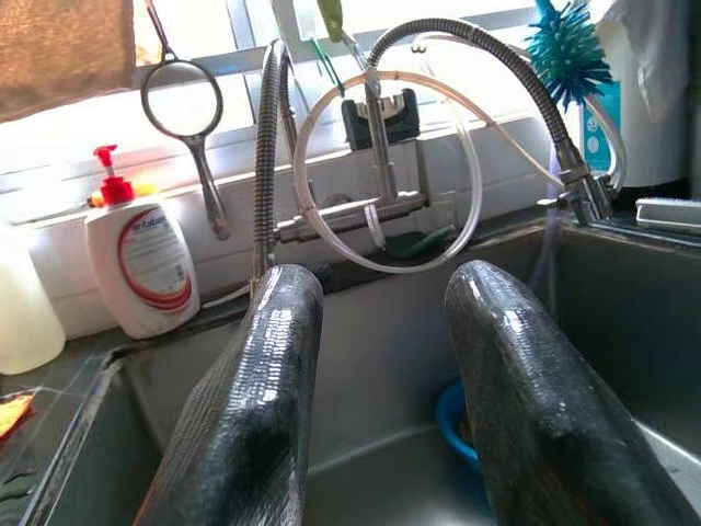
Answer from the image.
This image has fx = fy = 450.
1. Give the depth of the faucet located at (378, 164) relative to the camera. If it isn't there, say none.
The z-distance from the camera to the faucet located at (378, 164) is 481mm.
